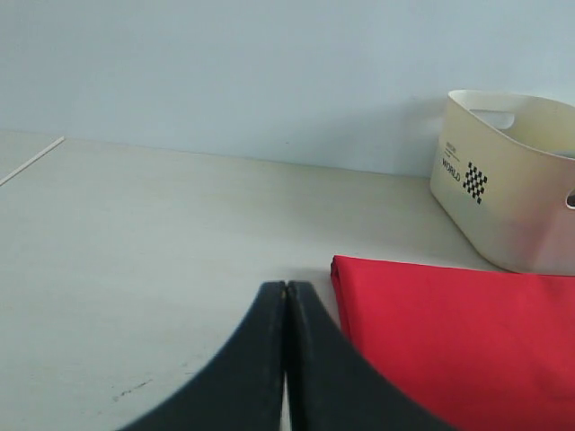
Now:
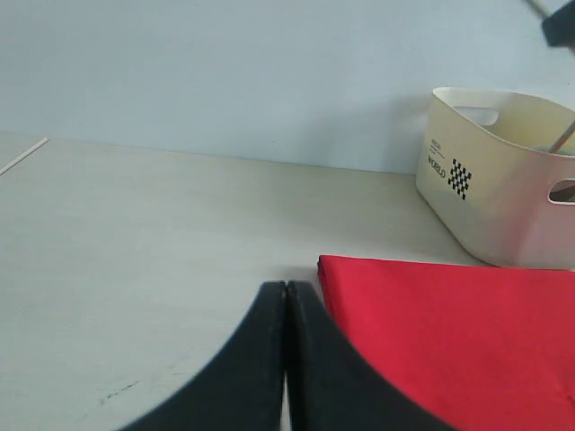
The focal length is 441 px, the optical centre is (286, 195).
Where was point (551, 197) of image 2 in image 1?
[568, 202]
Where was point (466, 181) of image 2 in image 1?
[482, 185]
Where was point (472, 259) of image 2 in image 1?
[487, 263]
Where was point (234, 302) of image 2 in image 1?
[246, 302]
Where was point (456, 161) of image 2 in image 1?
[472, 164]
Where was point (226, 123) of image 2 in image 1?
[240, 124]
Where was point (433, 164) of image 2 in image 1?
[448, 168]
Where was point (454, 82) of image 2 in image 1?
[469, 84]
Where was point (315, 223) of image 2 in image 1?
[328, 225]
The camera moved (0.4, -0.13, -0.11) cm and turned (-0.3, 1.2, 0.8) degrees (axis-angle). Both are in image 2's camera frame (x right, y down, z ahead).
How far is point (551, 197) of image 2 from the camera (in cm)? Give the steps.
Match in image 1: (568, 202)
Lens distortion: small
With the camera's turn undone = (568, 202) rotated by (0.3, -1.2, -0.8) degrees = (555, 196)
Shift in x = 555 - 551 = 4 px, too small to triangulate
Depth ≈ 45.6 cm
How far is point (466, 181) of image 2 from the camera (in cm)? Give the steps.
Match in image 1: (482, 185)
Lens distortion: small
With the camera's turn undone = (482, 185) rotated by (0.3, -1.2, -0.8) degrees = (471, 180)
Shift in x = 471 - 466 = 5 px, too small to triangulate
Depth ≈ 50.7 cm
